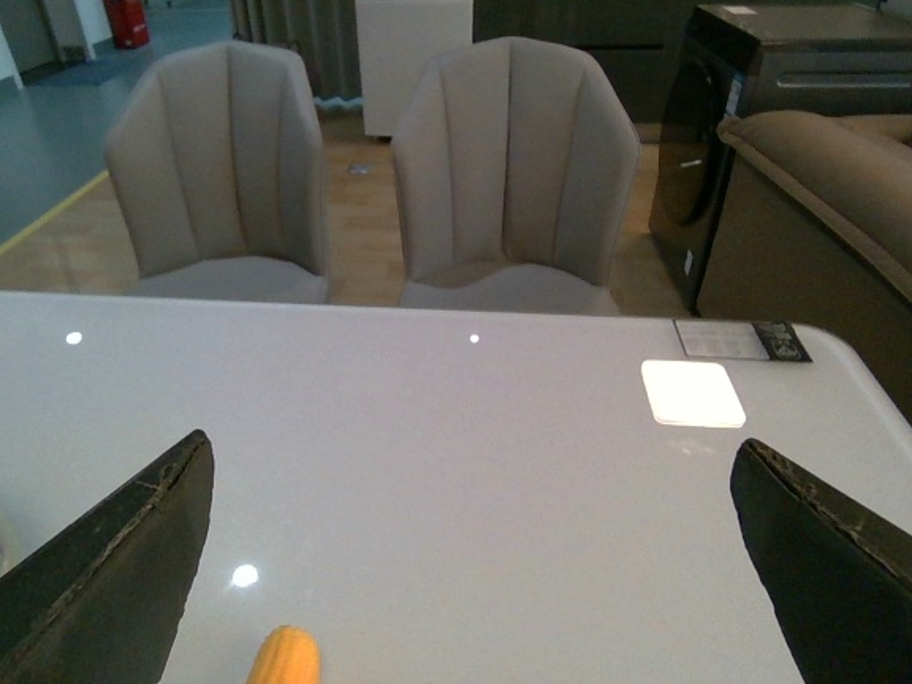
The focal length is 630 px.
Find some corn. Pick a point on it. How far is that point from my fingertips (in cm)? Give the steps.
Where the fingertips would meet: at (469, 458), depth ≈ 10.0 cm
Corn: at (287, 664), depth ≈ 37.1 cm
Ahead = object depth − fingertip depth = 37.1 − 10.0 = 27.1 cm
Right of the fingertips ≈ -8.6 cm
Down from the fingertips ≈ 18.4 cm
Distance = √(ahead² + right² + down²) = √(27.1² + (-8.6)² + 18.4²) = 33.9 cm
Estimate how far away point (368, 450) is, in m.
0.59
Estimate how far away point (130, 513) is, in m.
0.08
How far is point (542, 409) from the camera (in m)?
0.64
